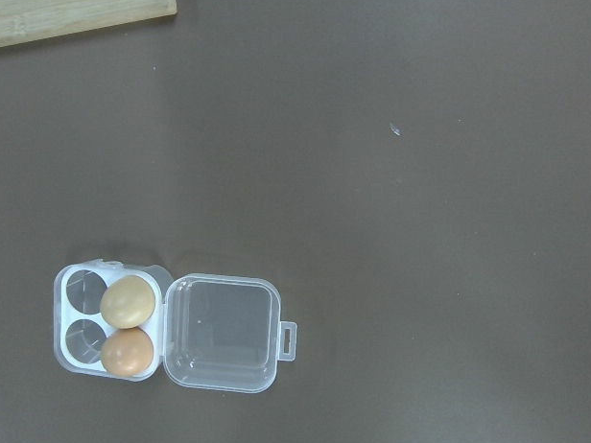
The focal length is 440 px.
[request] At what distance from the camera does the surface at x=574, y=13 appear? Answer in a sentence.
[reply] The camera is 0.343 m from the surface at x=574, y=13.
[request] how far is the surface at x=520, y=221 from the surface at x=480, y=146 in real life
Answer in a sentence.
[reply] It comes to 0.071 m.
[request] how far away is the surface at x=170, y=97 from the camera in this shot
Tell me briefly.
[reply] 0.400 m.
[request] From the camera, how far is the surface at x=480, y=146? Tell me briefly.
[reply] 0.366 m from the camera.
